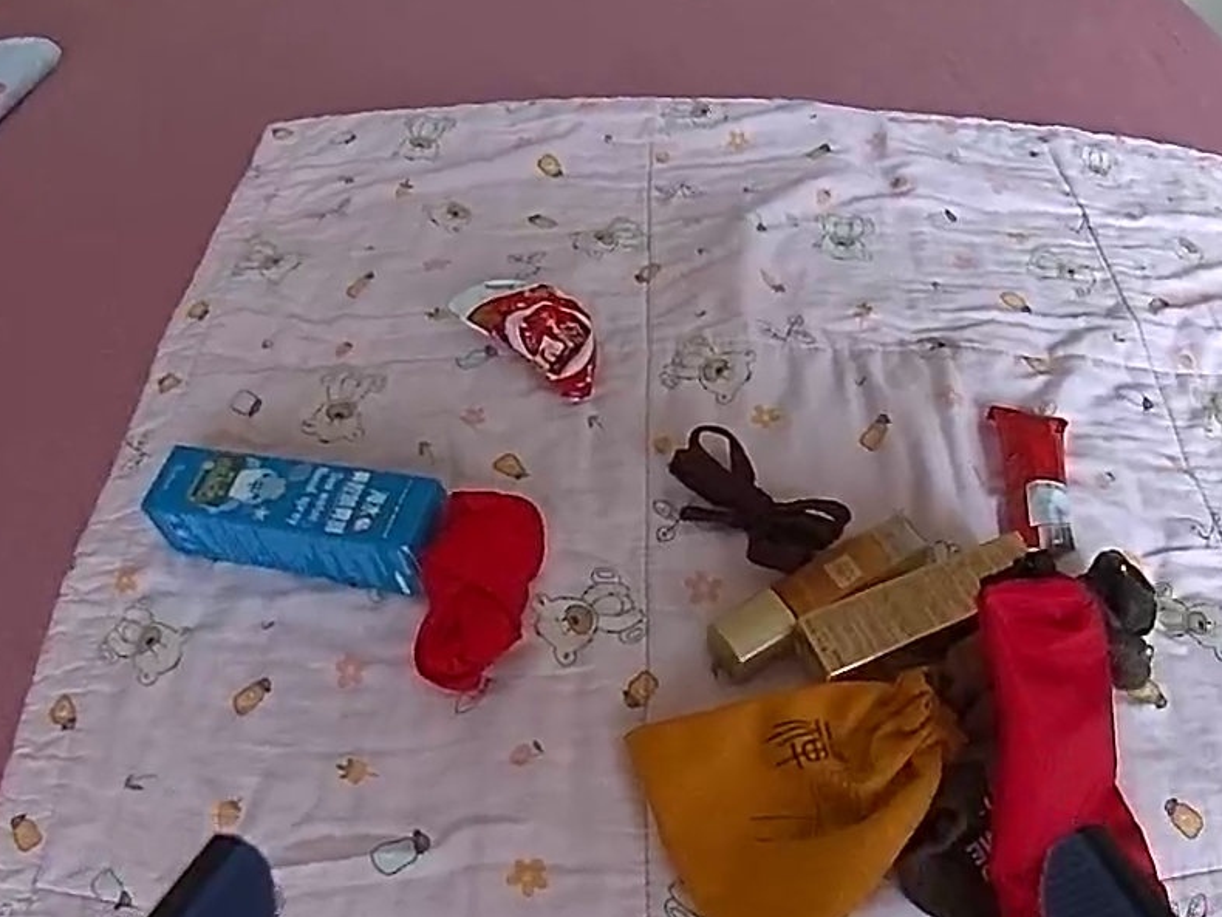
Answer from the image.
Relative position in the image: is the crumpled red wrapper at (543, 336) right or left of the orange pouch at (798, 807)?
Left
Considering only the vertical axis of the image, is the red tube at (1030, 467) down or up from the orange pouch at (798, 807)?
Up
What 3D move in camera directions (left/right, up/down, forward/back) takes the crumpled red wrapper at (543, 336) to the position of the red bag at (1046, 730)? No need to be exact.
23 cm to the right, 21 cm down and 19 cm back
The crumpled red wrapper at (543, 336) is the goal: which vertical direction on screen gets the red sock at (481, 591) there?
Up
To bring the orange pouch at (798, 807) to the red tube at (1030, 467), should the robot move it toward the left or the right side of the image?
Right
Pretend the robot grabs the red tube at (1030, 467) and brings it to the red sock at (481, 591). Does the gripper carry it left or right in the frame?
Left
